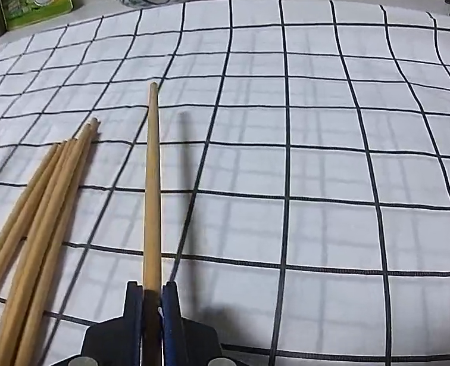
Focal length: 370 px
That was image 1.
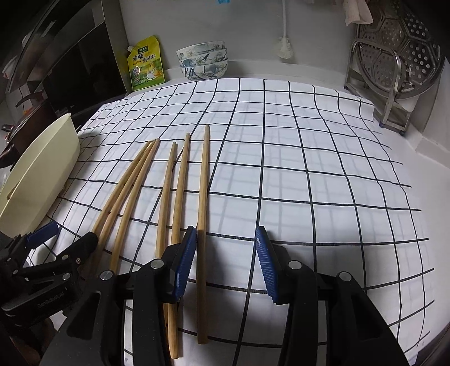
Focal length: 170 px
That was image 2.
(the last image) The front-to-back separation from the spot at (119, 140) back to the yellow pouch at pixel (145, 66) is 0.152 metres.
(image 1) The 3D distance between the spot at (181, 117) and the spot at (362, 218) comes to 0.132 metres.
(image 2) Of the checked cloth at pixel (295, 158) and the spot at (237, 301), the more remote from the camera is the checked cloth at pixel (295, 158).
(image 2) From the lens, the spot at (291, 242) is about 0.122 metres away.
